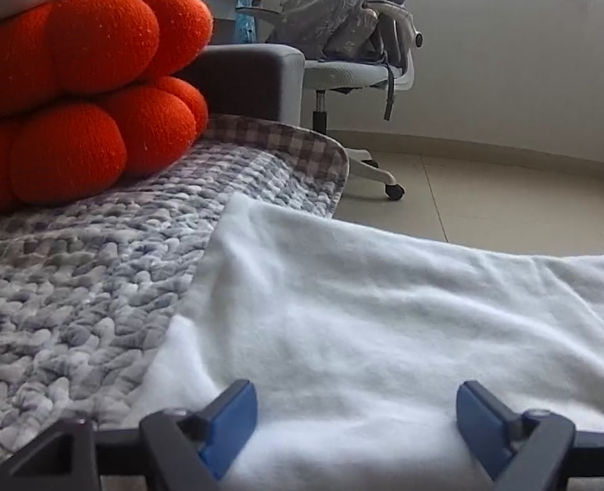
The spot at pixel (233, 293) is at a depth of 193 mm.
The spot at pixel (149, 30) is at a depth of 432 mm.
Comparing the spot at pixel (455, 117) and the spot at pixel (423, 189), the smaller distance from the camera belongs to the spot at pixel (423, 189).
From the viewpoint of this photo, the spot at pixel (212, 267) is 198 mm away.
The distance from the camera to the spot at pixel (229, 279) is 195 mm.
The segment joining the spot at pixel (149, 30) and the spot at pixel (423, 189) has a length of 1379 mm.
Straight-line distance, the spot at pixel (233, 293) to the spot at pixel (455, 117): 2074 mm.
